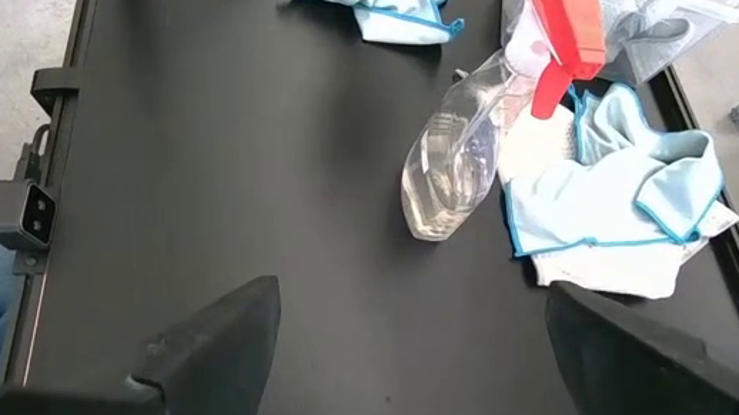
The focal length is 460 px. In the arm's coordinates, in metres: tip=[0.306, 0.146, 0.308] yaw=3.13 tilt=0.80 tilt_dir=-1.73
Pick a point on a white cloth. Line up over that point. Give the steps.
White cloth: at (631, 270)
Spot straight below the gripper: (332, 390)
Offset right in the image ≈ 0.306 m
Offset up in the image ≈ 0.120 m
Image right, in the arm's axes = (cos(yaw), sin(yaw)) = (cos(3.13), sin(3.13)) = (-1.000, 0.012)
Image up, in the arm's axes = (-sin(yaw), cos(yaw)) = (-0.012, -1.000)
Move = offset right · image right + offset up · image up = 0.306 · (-1.000, 0.012) + 0.120 · (-0.012, -1.000) = (-0.307, -0.116) m
Target = tip + move = (0.306, 0.146) + (-0.307, -0.116) = (-0.001, 0.030) m
Length of the move = √((-0.307)² + (-0.116)²) = 0.328 m
Lined up before moving (within 0.02 m)? 0.328 ≥ 0.02, so no
